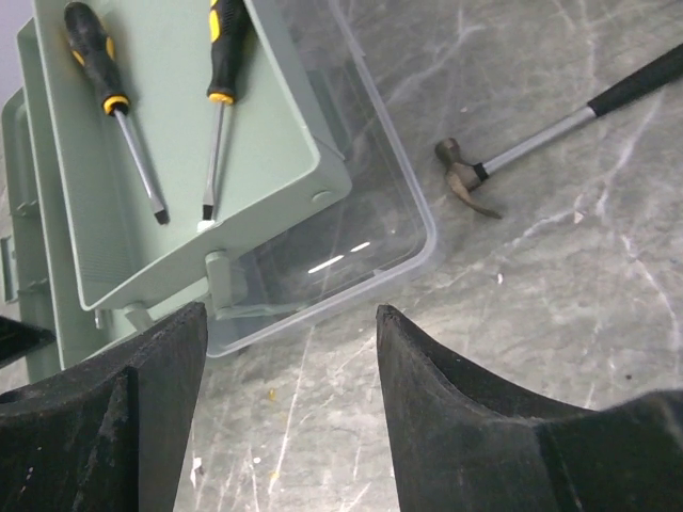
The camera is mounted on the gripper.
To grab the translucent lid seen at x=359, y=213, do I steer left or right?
Pretty sure it's right.
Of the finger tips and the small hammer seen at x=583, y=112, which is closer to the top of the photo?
The small hammer seen at x=583, y=112 is nearer the top of the photo than the finger tips.
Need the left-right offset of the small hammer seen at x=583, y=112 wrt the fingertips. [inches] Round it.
9 in right.
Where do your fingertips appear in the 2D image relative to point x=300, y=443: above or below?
The fingertips appear above point x=300, y=443 in the 2D image.
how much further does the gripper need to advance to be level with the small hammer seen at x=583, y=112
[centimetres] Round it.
Looks like 23 cm.
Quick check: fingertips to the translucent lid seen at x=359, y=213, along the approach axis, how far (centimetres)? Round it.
24 cm forward.
